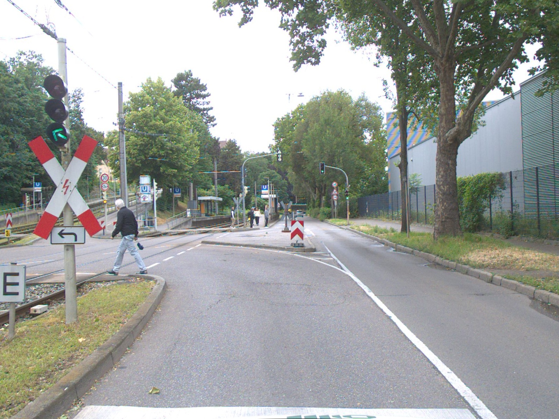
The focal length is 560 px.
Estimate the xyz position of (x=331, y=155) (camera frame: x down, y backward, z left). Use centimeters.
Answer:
(-617, -6705, -624)

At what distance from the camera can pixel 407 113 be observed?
27.7 meters

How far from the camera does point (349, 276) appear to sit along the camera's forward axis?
1323 cm

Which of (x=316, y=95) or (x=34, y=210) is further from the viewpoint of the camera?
(x=316, y=95)

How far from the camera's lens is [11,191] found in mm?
72195

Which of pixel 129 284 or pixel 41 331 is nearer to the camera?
pixel 41 331

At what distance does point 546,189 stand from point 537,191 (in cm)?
82

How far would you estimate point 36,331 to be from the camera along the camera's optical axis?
6.79m

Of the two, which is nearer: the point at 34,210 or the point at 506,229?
the point at 506,229

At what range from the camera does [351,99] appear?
2971 inches

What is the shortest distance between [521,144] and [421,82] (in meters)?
10.0

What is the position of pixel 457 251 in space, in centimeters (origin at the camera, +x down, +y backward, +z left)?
(115, -1621, -518)

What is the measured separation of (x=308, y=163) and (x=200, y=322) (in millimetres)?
68287

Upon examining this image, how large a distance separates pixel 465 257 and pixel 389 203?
122 feet

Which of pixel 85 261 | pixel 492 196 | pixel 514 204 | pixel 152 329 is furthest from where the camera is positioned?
pixel 492 196

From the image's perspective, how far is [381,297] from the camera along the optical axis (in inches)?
396

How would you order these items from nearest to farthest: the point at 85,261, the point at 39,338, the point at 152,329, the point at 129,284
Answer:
the point at 39,338, the point at 152,329, the point at 129,284, the point at 85,261

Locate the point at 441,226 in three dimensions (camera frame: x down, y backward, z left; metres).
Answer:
(0.54, -19.02, -5.51)

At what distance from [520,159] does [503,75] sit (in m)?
12.8

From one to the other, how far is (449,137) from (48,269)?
1301cm

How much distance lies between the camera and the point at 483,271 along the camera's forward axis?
13.3m

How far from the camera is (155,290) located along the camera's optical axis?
995 centimetres

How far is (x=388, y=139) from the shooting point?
69.9 meters
